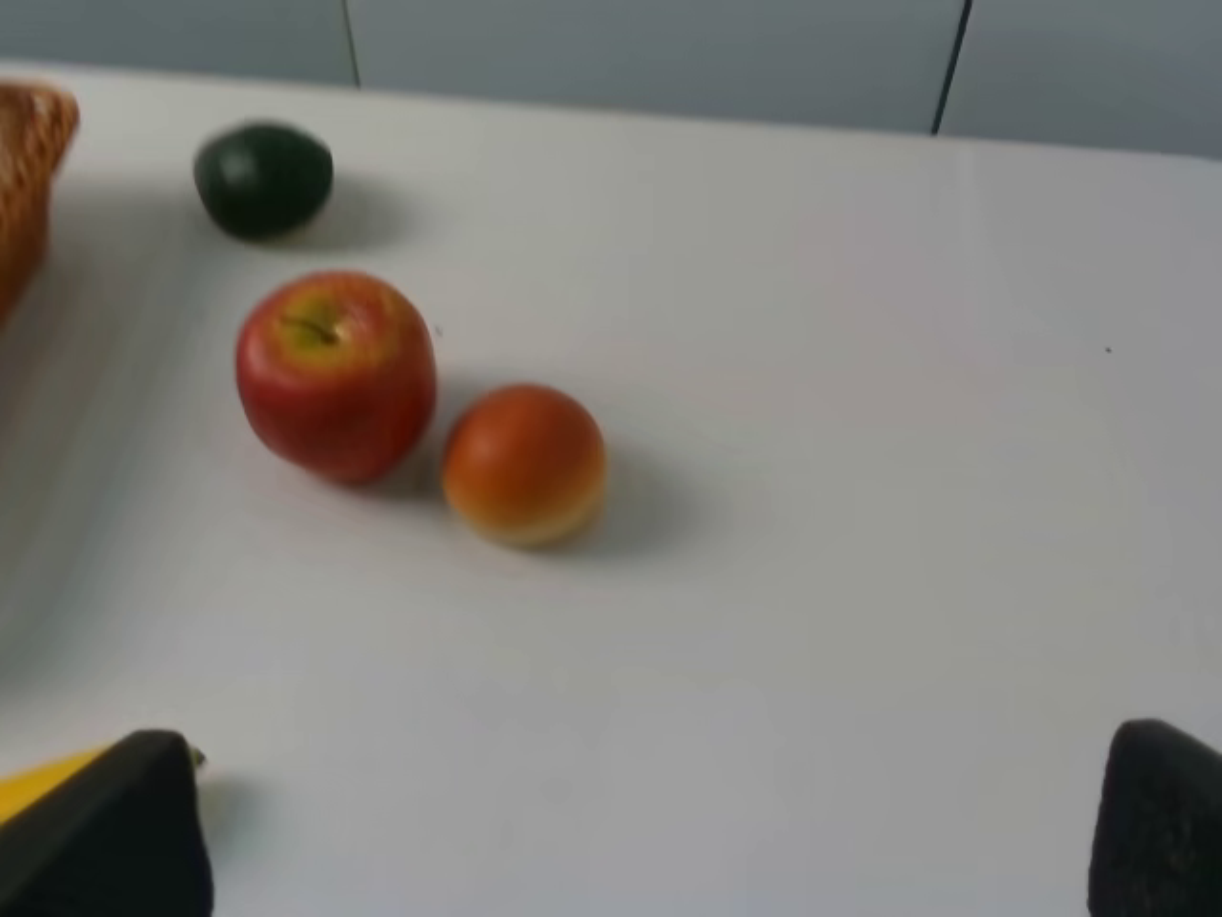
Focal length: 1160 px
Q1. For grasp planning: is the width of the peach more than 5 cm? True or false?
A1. true

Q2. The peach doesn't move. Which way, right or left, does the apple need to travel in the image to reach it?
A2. right

